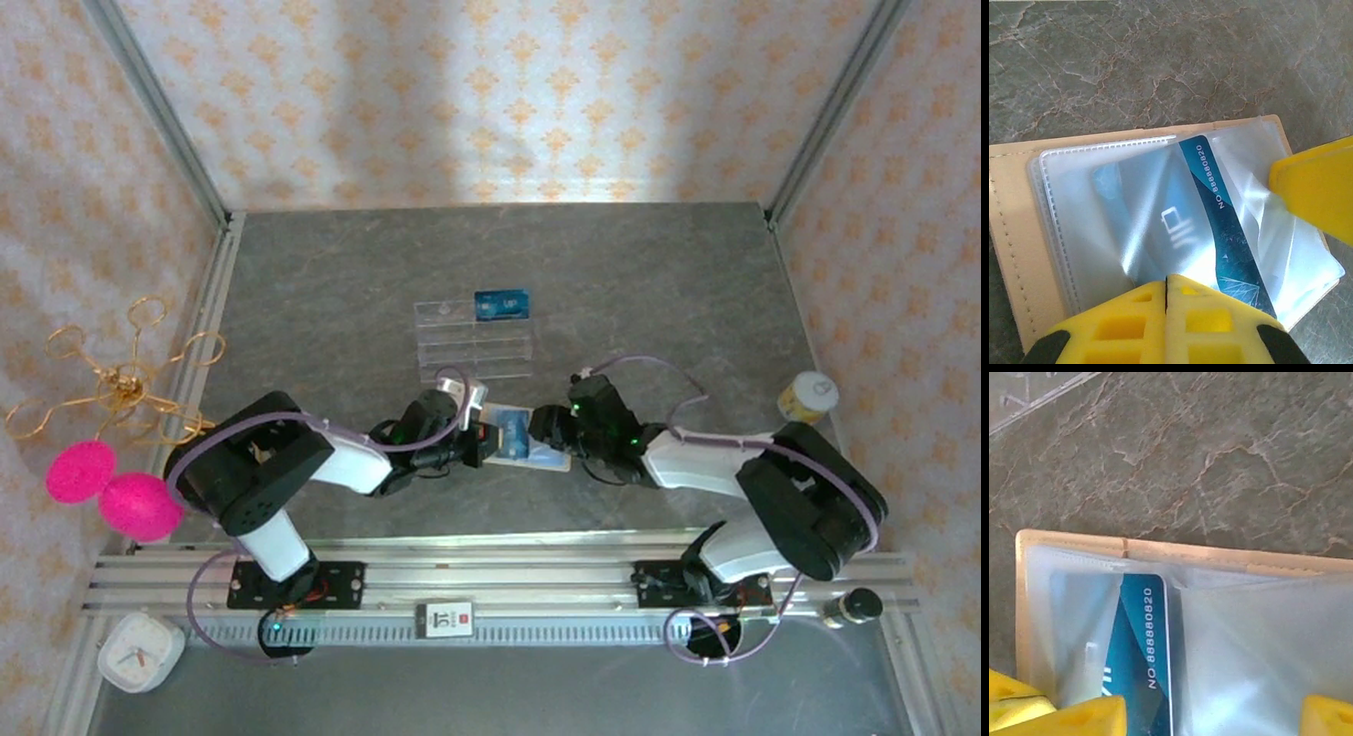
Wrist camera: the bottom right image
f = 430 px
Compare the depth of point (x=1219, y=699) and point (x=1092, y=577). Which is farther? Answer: Looking at point (x=1219, y=699) and point (x=1092, y=577), the one further back is point (x=1092, y=577).
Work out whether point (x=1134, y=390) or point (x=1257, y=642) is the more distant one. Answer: Comparing point (x=1257, y=642) and point (x=1134, y=390), the more distant object is point (x=1134, y=390).
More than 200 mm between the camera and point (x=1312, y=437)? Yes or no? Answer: no
